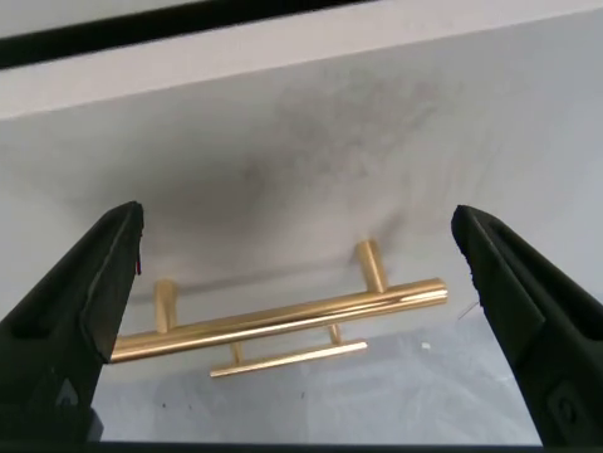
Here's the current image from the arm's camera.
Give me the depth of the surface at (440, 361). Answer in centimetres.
roughly 61.1 centimetres
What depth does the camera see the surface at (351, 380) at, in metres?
roughly 0.602 metres
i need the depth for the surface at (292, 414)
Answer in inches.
roughly 23.0 inches
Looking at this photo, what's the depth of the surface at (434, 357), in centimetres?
roughly 61.4 centimetres
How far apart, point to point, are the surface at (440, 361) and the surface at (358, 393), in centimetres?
roughly 12.7 centimetres
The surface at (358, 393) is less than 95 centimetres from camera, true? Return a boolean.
true
